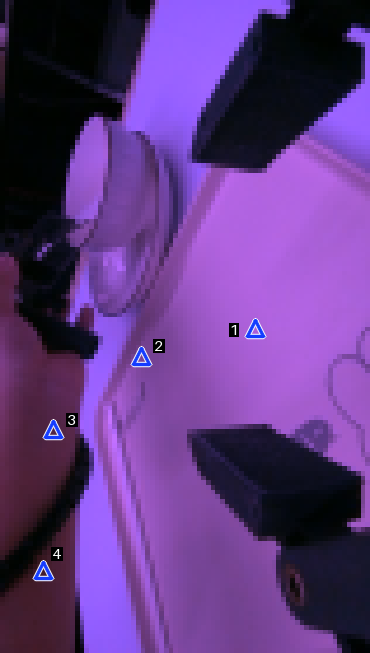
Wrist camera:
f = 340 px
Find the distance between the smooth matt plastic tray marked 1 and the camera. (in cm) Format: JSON {"value_cm": 21.3}
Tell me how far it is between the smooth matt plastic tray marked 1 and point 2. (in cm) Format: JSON {"value_cm": 16.6}
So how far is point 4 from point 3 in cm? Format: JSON {"value_cm": 8.0}
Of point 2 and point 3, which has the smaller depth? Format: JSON {"value": "point 3"}
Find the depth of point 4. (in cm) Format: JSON {"value_cm": 19.5}
